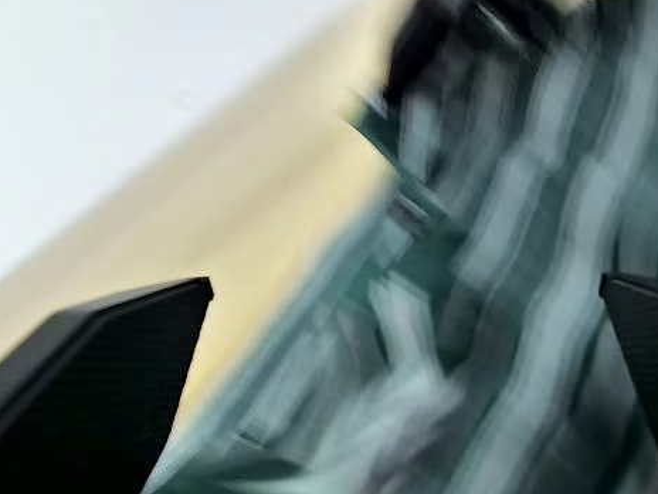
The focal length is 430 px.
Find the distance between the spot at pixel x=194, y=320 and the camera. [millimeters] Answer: I'd estimate 93 mm.
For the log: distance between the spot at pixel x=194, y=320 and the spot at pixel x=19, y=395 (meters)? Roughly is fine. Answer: 0.04 m
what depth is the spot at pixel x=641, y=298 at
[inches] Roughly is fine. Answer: Its depth is about 3 in.
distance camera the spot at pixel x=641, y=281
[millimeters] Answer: 80 mm or so.
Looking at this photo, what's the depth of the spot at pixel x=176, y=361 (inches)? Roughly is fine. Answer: Around 3 in.
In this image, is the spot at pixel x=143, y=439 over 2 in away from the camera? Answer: Yes
